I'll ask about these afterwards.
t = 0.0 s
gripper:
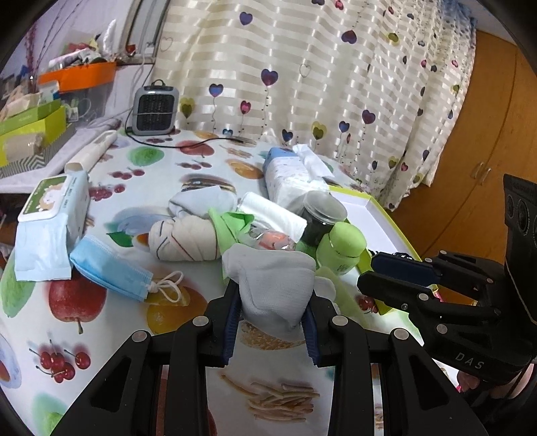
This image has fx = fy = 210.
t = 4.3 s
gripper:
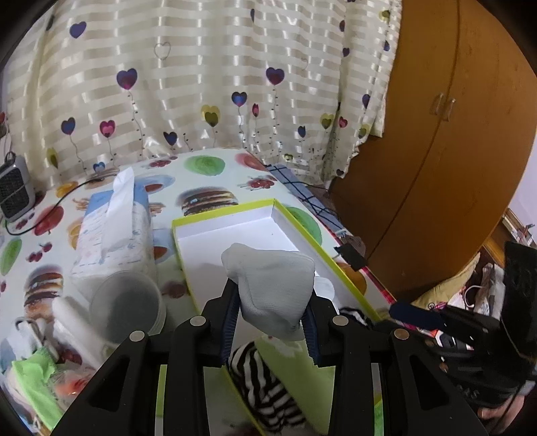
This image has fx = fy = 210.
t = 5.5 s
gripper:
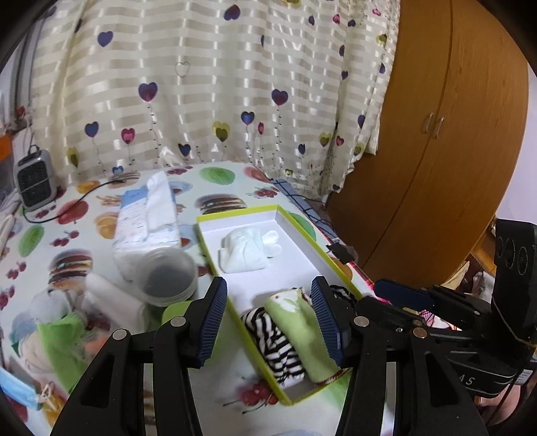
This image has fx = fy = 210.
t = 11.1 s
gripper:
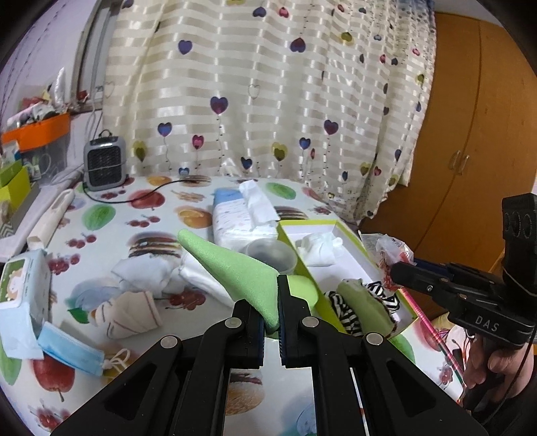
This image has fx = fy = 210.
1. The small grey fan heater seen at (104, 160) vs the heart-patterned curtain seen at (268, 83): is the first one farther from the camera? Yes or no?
no
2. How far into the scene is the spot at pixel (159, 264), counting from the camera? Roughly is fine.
around 225 mm
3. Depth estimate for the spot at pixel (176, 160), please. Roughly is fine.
around 605 mm
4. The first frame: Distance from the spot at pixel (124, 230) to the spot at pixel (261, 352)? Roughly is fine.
around 215 mm
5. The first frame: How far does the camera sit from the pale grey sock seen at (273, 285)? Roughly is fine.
around 90 mm
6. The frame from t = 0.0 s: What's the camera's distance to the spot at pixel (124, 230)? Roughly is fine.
around 218 mm
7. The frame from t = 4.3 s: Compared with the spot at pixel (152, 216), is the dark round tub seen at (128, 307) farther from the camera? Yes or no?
no
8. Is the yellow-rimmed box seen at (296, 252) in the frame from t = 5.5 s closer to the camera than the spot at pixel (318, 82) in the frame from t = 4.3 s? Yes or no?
yes
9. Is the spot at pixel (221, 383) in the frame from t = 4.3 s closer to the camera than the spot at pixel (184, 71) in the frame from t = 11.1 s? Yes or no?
yes
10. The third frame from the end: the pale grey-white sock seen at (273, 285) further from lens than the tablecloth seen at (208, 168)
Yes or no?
no
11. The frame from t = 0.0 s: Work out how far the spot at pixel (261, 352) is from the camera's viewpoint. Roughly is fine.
around 171 mm
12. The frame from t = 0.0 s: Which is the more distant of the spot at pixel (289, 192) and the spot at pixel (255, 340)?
the spot at pixel (289, 192)
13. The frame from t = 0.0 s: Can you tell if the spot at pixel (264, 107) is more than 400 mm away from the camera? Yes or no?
yes
